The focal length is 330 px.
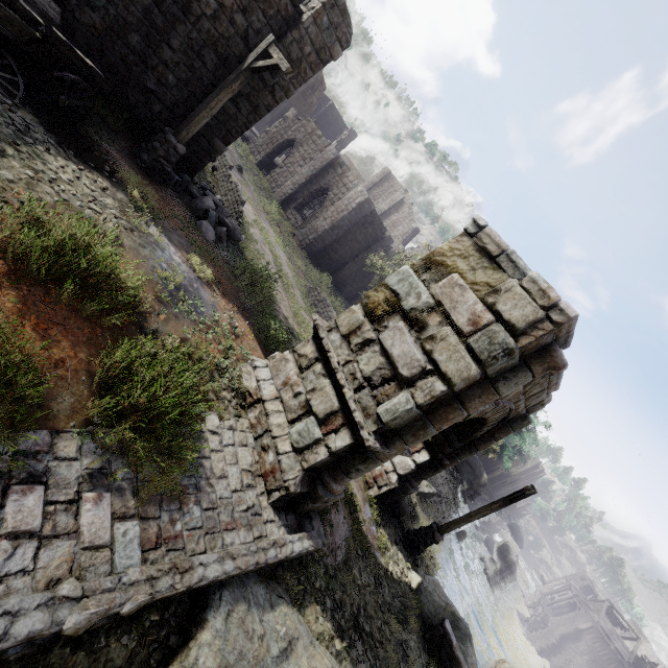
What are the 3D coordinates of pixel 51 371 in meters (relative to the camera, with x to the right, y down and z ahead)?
(-3.49, 0.46, 4.13)

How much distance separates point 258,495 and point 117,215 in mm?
6139

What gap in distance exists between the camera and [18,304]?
161 inches

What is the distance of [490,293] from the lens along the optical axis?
5.68 m

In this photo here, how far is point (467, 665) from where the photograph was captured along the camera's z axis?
879 cm

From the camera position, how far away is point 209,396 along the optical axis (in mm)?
6273

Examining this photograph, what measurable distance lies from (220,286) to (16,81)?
17.0 feet

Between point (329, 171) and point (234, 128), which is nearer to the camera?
point (234, 128)

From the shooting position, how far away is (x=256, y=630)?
16.2 ft

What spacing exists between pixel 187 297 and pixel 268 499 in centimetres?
441

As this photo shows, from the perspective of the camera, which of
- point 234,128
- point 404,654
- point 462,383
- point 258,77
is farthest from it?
point 234,128

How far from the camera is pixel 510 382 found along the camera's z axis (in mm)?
5797

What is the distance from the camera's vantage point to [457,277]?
6090 mm

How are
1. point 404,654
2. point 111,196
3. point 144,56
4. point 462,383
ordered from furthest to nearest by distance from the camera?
point 144,56
point 404,654
point 111,196
point 462,383

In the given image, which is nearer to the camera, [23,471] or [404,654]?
[23,471]

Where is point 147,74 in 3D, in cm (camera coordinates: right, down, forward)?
(-515, -717, 923)

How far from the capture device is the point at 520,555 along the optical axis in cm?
7531

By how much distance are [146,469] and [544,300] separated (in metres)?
6.26

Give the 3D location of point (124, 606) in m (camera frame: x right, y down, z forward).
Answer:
(-2.15, 2.81, 3.43)

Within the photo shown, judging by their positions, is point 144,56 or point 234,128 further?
point 234,128

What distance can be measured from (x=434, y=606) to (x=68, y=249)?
513 inches

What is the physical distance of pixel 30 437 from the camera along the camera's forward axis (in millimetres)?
3369

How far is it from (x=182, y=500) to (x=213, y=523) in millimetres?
622
